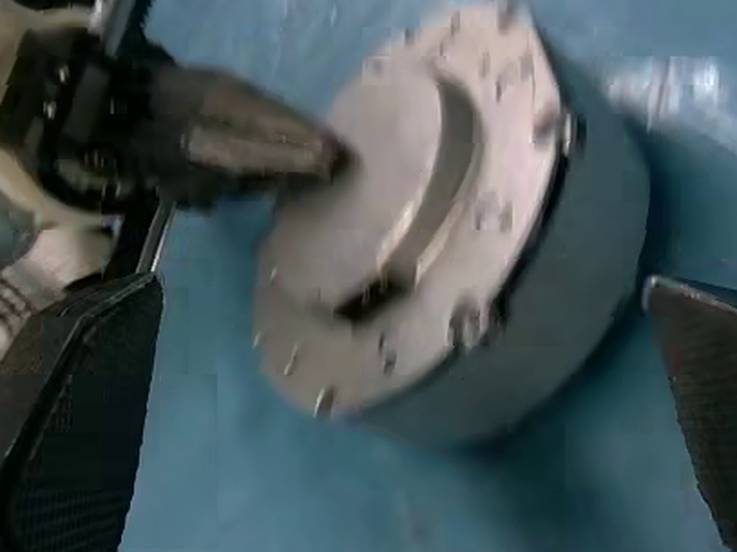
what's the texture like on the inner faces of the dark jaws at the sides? fine grid-like texture
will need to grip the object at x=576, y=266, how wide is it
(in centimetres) 5.9 cm.
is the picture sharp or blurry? blurry, with motion blur
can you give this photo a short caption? a round grey metal part sits on a blue surface between two dark gripper jaws, with another tool reaching over it.
